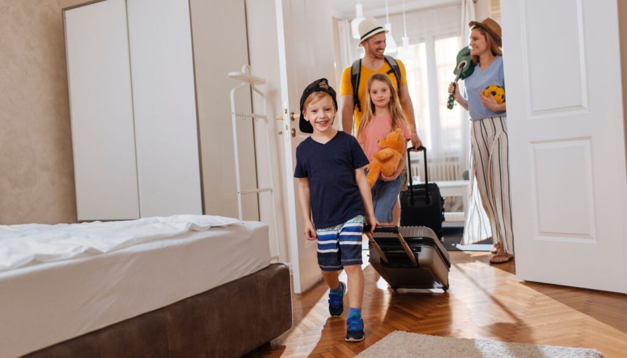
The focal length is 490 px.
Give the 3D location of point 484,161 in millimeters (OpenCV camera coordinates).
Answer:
(1216, -122, 3490)

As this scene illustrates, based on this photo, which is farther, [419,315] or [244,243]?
[419,315]

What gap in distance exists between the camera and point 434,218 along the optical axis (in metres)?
4.20

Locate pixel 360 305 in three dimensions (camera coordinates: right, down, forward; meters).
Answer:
(0.20, 0.54, 2.09)

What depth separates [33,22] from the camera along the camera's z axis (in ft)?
12.7

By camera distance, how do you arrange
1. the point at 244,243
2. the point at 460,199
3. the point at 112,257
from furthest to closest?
the point at 460,199 → the point at 244,243 → the point at 112,257

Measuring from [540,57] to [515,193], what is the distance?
77cm

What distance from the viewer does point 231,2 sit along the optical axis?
11.6 ft

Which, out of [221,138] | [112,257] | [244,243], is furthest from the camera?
[221,138]

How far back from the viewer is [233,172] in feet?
11.7

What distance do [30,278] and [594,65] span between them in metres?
2.64

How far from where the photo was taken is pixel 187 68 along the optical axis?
3342 mm

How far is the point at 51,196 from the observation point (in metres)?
3.89

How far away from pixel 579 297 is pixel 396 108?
1.43 metres

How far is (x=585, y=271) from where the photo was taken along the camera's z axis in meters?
2.59

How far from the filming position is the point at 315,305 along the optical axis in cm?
263

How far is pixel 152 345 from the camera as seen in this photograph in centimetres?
144

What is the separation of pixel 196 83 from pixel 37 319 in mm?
2358

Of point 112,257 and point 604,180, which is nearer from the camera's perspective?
point 112,257

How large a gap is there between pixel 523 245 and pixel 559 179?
0.43 meters

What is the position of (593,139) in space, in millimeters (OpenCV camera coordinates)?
(1445, -206, 2531)

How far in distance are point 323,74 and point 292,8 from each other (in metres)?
0.61

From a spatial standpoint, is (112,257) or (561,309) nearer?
(112,257)
